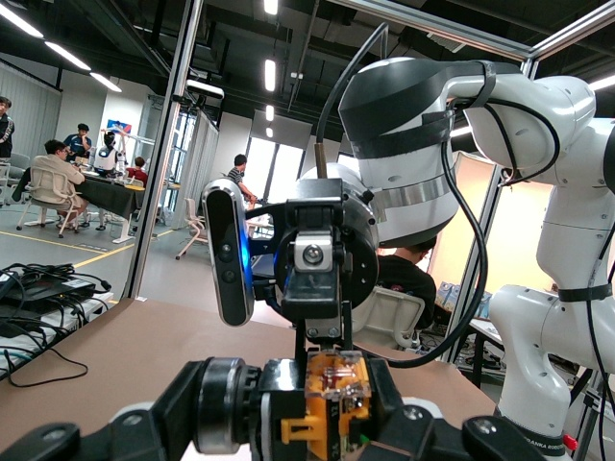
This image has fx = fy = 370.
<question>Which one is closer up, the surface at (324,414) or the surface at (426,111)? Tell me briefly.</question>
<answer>Going with the surface at (324,414).</answer>
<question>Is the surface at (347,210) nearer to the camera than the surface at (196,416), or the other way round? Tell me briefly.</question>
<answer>Should be the surface at (196,416).</answer>
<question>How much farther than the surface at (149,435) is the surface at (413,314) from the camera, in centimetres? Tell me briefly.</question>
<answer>Looks like 208.2 cm.</answer>
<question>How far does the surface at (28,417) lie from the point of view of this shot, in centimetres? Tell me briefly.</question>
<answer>About 63.8 cm.</answer>
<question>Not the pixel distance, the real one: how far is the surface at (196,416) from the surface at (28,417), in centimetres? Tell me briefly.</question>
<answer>~72.3 cm</answer>
